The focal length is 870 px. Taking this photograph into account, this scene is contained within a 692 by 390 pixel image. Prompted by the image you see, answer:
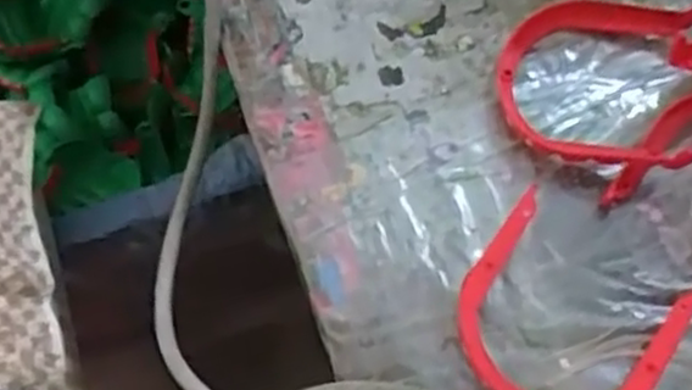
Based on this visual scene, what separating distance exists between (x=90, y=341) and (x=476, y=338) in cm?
47.9

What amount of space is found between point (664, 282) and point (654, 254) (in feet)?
0.037

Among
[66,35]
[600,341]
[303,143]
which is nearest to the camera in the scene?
[600,341]

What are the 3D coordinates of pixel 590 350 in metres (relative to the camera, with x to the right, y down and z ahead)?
(0.090, 0.057, 0.318)

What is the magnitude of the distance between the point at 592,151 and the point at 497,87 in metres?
0.048

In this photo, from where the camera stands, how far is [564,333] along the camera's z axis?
32.1cm

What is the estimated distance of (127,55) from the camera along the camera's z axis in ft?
2.966

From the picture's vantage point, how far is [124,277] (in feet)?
2.156

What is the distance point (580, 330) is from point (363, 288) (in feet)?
0.269

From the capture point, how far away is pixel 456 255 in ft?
1.095

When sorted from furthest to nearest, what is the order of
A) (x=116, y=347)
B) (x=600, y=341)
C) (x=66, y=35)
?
(x=66, y=35), (x=116, y=347), (x=600, y=341)

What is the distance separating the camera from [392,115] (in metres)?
0.357

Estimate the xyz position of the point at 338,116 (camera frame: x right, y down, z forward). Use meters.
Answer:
(-0.003, -0.032, 0.355)

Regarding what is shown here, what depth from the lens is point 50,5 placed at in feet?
2.903

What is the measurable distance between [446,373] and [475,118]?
10.4cm

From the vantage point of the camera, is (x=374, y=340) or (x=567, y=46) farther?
(x=567, y=46)

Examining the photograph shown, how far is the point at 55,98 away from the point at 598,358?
0.633 meters

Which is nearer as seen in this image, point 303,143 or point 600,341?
point 600,341

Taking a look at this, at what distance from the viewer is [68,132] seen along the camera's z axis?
791 millimetres

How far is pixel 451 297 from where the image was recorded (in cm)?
32.8

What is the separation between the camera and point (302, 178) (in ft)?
1.143

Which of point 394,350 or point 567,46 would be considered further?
point 567,46

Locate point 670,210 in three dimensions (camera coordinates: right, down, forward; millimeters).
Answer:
(126, 6, 336)
